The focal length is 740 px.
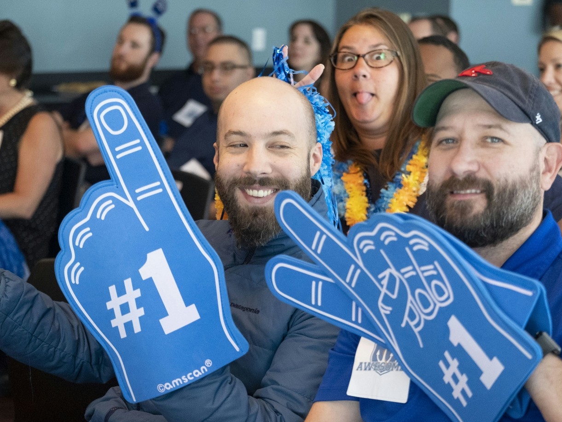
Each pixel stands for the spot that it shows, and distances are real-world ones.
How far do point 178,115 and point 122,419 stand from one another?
11.6 ft

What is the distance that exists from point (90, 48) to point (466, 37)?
2.88 meters

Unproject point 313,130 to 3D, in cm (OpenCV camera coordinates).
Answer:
(7, -18, 165)

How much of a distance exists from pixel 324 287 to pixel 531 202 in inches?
14.7

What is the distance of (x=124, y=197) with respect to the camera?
1249 millimetres

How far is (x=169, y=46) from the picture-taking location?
618 centimetres

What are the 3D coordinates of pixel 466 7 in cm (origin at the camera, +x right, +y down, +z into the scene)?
(134, -147, 528)

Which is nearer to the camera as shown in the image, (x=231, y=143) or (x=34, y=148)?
(x=231, y=143)

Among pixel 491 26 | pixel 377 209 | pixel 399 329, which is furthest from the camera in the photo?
pixel 491 26

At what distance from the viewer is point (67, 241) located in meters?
1.27

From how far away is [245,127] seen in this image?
1551mm

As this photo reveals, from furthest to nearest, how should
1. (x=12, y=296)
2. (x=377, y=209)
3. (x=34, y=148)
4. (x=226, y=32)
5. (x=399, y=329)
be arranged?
(x=226, y=32), (x=34, y=148), (x=377, y=209), (x=12, y=296), (x=399, y=329)

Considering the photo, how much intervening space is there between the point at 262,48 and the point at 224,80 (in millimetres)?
2373

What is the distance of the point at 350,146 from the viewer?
8.08 feet

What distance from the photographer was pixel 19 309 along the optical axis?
1504 millimetres

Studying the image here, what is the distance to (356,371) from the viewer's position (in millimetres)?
1240

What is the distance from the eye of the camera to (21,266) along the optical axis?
9.20 ft

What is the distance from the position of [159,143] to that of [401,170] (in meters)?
2.18

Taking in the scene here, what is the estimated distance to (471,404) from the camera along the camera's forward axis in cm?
103

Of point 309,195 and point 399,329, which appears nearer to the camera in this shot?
point 399,329

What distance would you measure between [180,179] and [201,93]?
7.91 ft

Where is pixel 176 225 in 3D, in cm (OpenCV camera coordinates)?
(-18, 3, 124)
